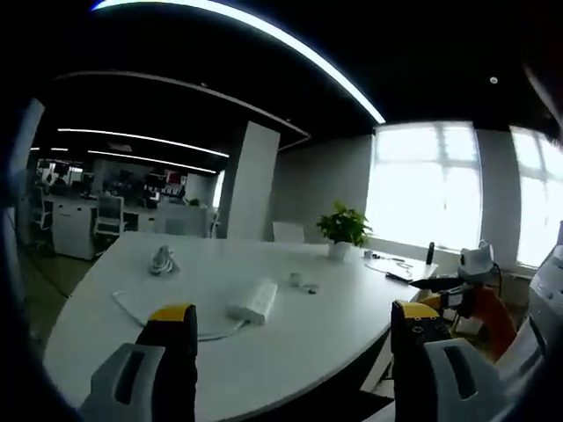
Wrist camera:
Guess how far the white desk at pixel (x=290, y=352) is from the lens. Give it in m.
0.268 m
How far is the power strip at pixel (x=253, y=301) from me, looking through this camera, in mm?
391 mm
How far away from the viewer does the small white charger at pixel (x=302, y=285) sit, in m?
0.622 m
